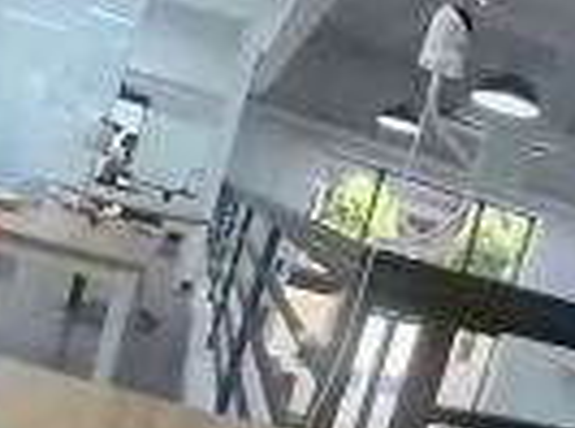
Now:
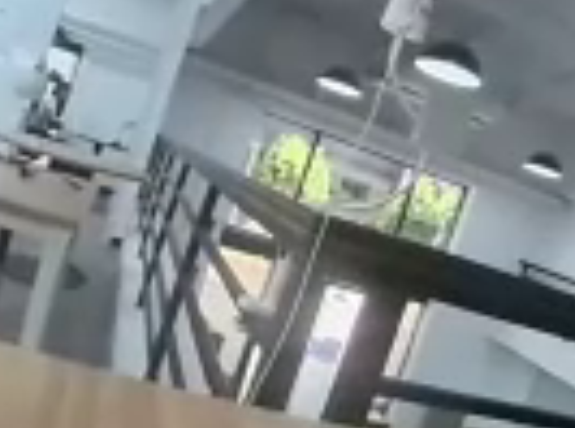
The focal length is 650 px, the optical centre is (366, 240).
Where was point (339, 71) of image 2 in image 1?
[399, 109]
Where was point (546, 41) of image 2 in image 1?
out of view
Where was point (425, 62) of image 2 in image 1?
[482, 95]
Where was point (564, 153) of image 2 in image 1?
out of view
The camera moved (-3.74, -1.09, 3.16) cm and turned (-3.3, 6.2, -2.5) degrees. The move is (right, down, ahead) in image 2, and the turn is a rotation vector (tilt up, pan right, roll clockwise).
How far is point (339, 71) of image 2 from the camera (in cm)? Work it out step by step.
Match in image 1: (399, 109)
Lens distortion: small
With the camera's turn undone = (399, 109) rotated by (3.3, -6.2, 2.5) degrees = (335, 70)
Disparity in x = 335 - 339 = -4 px, too small to triangulate
Depth ≈ 643.3 cm
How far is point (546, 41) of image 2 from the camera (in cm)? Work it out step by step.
Match in image 1: out of view, so can't triangulate
Depth ≈ 623.4 cm
